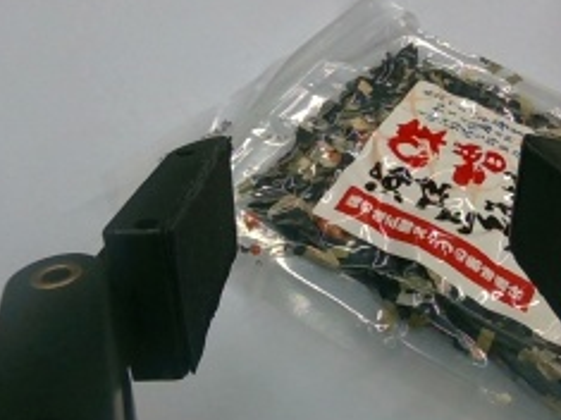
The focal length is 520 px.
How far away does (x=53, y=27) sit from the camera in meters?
0.286

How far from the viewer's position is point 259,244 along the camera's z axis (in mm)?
192

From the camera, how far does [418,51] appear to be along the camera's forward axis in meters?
0.266

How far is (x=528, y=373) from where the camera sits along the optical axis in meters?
0.156

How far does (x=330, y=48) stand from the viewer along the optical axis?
0.862 ft

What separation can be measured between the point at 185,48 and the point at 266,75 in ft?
0.155

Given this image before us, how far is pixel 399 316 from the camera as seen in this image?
17.2cm

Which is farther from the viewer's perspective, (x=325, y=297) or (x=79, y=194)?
(x=79, y=194)

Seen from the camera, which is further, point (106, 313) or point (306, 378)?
point (306, 378)

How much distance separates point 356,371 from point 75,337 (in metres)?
0.121

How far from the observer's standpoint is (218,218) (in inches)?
3.95

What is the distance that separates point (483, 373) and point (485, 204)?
0.225 ft

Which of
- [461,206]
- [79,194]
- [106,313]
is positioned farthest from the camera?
[79,194]

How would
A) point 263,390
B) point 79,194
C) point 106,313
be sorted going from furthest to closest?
point 79,194
point 263,390
point 106,313

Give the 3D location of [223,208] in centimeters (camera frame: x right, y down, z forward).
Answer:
(-1.1, 0.0, 10.3)

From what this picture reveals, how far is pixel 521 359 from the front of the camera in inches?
6.26

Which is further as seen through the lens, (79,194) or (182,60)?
(182,60)

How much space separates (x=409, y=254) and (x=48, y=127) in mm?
167

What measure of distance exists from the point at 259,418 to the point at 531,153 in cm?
11.6

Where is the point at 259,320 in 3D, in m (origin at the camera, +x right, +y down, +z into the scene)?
(-0.007, 0.038, 0.182)

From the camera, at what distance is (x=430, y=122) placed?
0.227 meters

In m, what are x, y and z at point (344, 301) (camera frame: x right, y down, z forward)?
(0.022, 0.031, 0.176)

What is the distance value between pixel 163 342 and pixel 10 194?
0.163 m
